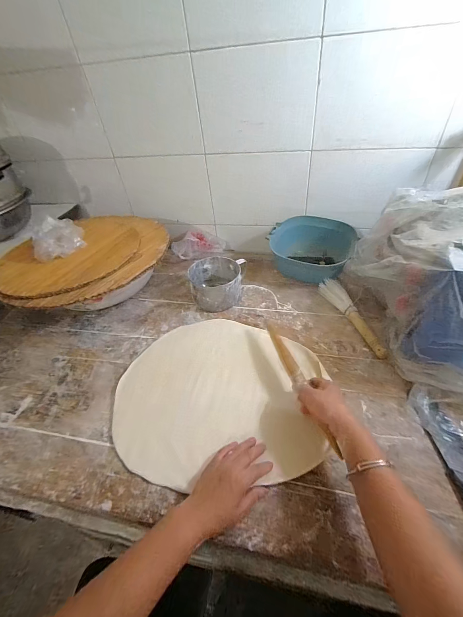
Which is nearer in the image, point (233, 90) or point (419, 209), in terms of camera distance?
point (419, 209)

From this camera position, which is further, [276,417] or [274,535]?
[276,417]

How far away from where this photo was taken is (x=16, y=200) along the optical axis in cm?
84.6

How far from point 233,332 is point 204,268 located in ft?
0.76

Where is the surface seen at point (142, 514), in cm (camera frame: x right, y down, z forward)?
(-13.6, 31.4, 45.2)

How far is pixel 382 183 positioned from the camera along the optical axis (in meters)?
0.79

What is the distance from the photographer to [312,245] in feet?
2.84

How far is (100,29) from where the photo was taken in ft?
2.19

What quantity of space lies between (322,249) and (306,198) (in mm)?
174

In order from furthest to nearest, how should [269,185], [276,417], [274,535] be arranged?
1. [269,185]
2. [276,417]
3. [274,535]

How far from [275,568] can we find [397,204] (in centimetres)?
75.4

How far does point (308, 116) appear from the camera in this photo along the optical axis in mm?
705

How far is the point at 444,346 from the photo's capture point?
0.49 m

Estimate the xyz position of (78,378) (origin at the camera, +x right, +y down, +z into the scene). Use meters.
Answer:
(-0.342, 0.152, 0.633)

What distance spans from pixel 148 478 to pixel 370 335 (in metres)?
0.53

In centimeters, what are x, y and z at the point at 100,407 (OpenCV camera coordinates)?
(-26.8, 19.9, 58.4)

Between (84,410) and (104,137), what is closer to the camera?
(84,410)

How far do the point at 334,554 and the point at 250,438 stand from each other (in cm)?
18.5

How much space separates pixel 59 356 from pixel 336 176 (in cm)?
92.3

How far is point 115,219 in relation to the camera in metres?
0.85

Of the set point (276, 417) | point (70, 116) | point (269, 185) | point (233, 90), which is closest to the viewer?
point (276, 417)

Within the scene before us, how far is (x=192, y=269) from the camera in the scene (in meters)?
0.76

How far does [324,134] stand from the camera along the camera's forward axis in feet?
2.41
